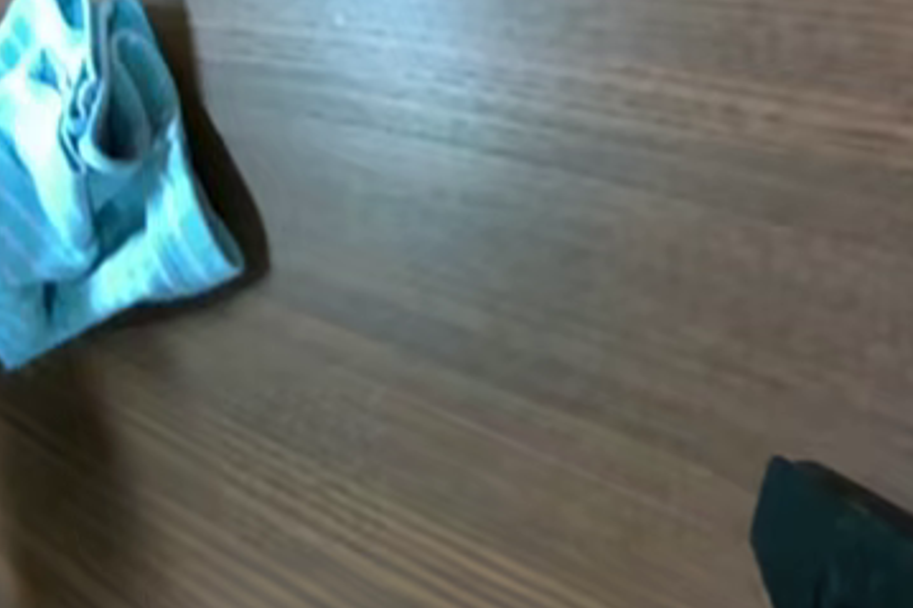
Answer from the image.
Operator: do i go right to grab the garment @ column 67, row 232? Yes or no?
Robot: No.
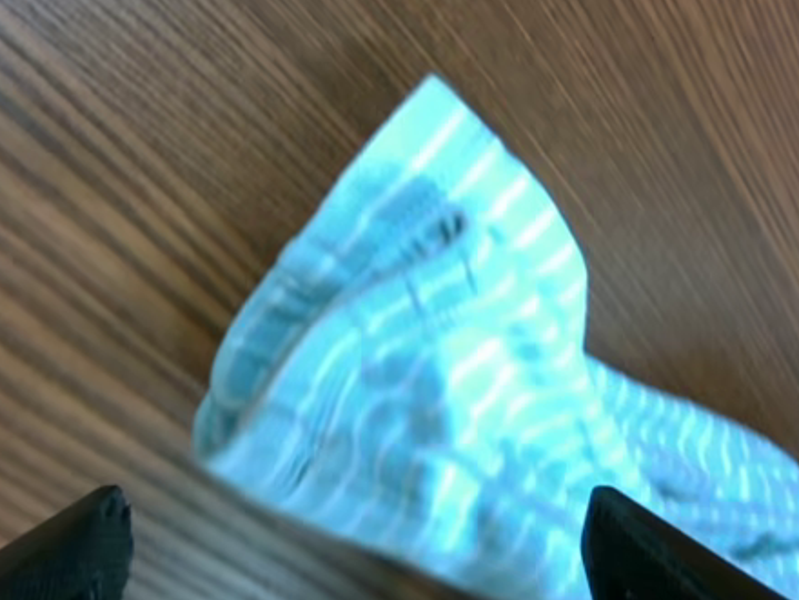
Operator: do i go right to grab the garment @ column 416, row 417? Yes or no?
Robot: Yes.
